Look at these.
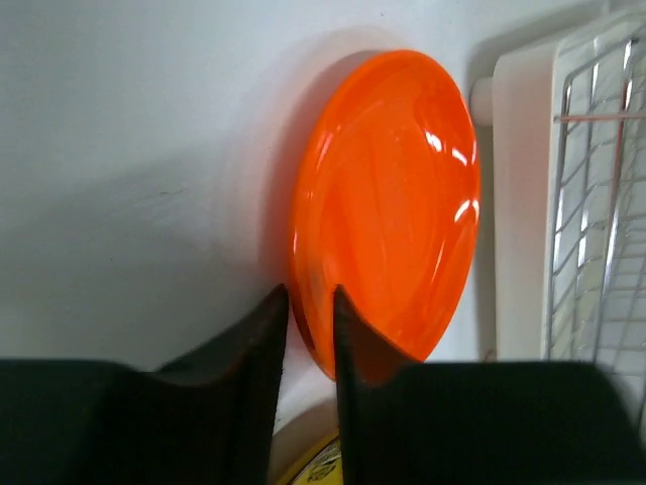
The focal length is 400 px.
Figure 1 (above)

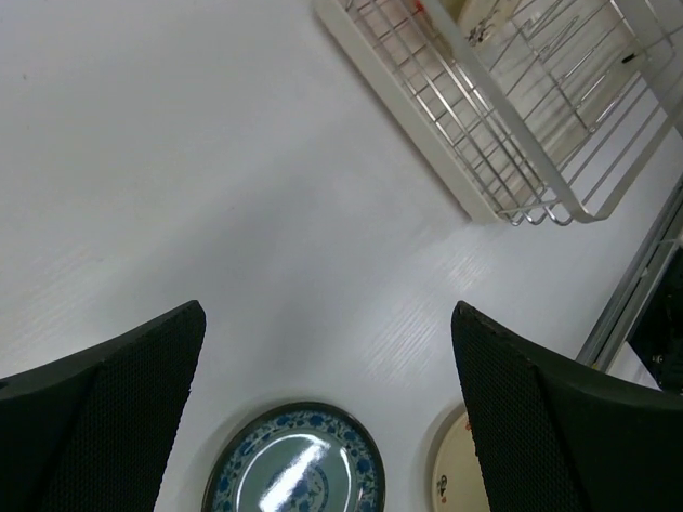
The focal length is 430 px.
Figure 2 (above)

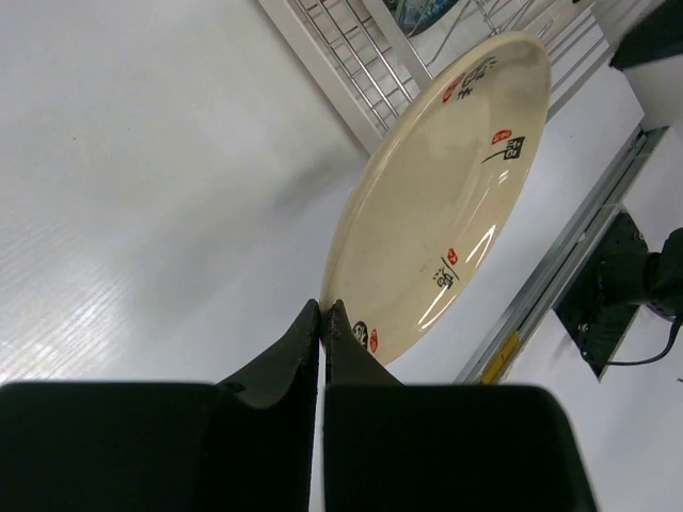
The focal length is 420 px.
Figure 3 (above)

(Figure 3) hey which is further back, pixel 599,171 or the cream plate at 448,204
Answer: Looks like pixel 599,171.
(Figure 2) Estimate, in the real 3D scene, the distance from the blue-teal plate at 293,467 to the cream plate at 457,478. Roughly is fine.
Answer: ~0.17 m
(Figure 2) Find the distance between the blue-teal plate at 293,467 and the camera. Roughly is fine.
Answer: That's 0.34 m.
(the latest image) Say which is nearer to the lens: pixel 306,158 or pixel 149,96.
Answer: Pixel 149,96 is closest.
